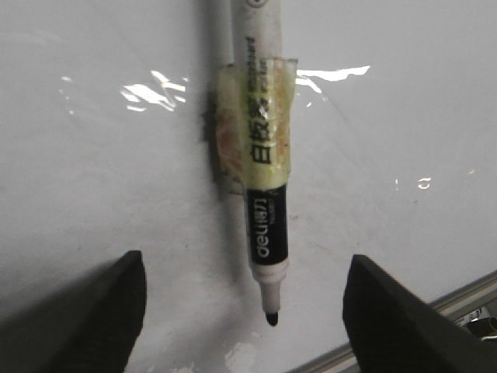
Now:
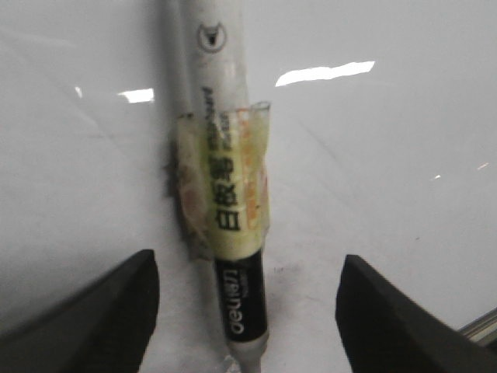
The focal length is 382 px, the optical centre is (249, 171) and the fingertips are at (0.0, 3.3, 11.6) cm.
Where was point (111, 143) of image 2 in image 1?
[160, 89]
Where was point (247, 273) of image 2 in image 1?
[274, 202]
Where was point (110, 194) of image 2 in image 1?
[157, 134]
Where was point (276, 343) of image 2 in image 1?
[289, 283]
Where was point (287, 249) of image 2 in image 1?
[302, 199]
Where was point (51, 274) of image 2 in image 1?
[104, 199]
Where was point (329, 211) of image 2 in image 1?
[339, 169]
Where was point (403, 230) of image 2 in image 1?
[402, 192]
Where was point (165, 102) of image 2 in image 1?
[206, 56]
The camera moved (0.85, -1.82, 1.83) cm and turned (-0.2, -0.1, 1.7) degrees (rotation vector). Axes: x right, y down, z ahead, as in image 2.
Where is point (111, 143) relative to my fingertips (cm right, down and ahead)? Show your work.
Same point in image 1: (160, 89)
Lens distortion: small
Corrected for the turn = (160, 89) rotated by (0.2, 0.1, -1.7) degrees = (158, 90)
Parallax in y = 90 - 143 = -53 px
Pixels from centre = 90 - 171 = -81 px
Depth = (focal length * move down - pixels from centre * move ahead) / parallax = (382 * (-1.82) - (-81) * 1.83) / (-53) = (-695.24 - (-148.23)) / (-53) = -547.01 / (-53) = 10.3 cm
Right of the camera = (x - centre x) * depth / focal length = (111 - 249) * 10.3 / 382 = -3.7 cm
Down from the camera = (y - centre y) * depth / focal length = (143 - 171) * 10.3 / 382 = -0.8 cm
From the fingertips = (right, down, depth) - fingertips = (-3.7, -0.8, 10.3) - (0.0, 3.3, 11.6) = (-3.7, -4.1, -1.3) cm
Would the fingertips close on that exact spot? no
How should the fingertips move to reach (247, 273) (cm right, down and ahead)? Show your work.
Same point in image 1: (274, 202)
Lens distortion: small
Corrected for the turn = (274, 202) rotated by (0.2, 0.1, -1.7) degrees = (276, 200)
Parallax in y = 200 - 273 = -73 px
Pixels from centre = 200 - 171 = 29 px
Depth = (focal length * move down - pixels from centre * move ahead) / parallax = (382 * (-1.82) - 29 * 1.83) / (-73) = (-695.24 - 53.07) / (-73) = -748.31 / (-73) = 10.3 cm
Right of the camera = (x - centre x) * depth / focal length = (247 - 249) * 10.3 / 382 = -0.1 cm
Down from the camera = (y - centre y) * depth / focal length = (273 - 171) * 10.3 / 382 = 2.8 cm
From the fingertips = (right, down, depth) - fingertips = (-0.1, 2.8, 10.3) - (0.0, 3.3, 11.6) = (-0.1, -0.5, -1.3) cm
Would the fingertips close on that exact spot? maybe
